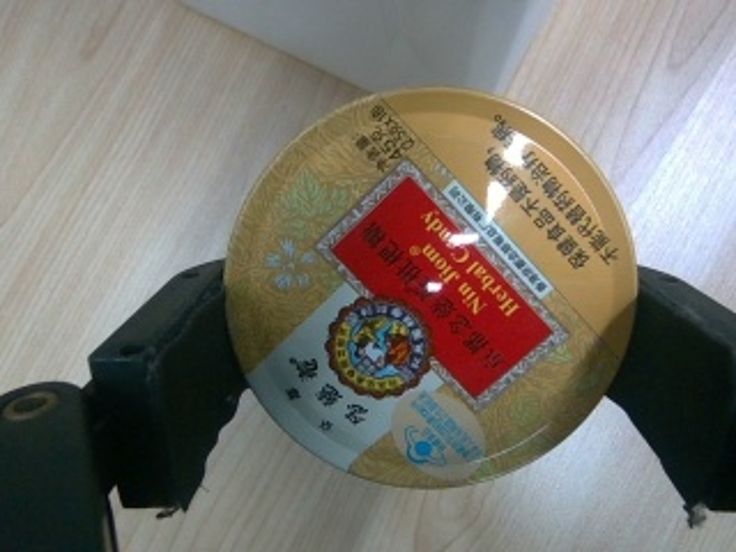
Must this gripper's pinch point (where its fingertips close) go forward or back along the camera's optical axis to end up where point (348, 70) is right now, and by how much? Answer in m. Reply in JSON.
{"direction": "forward", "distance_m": 0.073}

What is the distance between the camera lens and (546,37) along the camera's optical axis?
0.197 m

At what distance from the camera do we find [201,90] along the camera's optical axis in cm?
21.3

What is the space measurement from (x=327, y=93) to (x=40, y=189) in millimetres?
133

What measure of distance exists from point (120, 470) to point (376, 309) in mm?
43

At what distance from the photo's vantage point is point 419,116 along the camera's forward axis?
77 mm

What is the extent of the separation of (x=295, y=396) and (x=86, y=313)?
0.547 feet

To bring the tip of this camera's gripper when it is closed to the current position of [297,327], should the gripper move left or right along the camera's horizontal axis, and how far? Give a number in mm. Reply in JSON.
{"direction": "left", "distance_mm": 23}

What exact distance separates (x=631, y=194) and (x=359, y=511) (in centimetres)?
16.3

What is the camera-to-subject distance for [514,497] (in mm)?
191

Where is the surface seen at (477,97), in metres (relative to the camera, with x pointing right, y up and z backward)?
(0.017, 0.028, -0.077)

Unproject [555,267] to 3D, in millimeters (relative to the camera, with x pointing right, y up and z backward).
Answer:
(30, 1, -80)

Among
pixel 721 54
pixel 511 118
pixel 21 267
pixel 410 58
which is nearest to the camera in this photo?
pixel 511 118

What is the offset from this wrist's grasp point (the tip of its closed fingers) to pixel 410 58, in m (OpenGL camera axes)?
(0.002, 0.073, -0.036)

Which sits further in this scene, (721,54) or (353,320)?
(721,54)

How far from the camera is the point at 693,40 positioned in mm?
190

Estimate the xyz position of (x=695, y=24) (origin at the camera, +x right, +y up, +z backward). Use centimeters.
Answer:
(12.7, 9.8, -19.1)

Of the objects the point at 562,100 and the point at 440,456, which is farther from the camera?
the point at 562,100

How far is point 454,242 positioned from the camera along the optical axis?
0.259 feet

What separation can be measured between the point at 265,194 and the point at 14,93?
0.689 feet

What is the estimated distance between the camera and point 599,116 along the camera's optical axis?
19.3cm

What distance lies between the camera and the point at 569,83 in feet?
0.642

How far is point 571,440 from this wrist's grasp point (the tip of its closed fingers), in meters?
0.116

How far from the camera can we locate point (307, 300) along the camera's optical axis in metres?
0.083

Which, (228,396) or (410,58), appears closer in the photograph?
(228,396)

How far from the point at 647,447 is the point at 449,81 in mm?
153

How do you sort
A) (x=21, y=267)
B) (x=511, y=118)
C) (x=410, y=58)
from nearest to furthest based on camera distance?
(x=511, y=118) < (x=410, y=58) < (x=21, y=267)
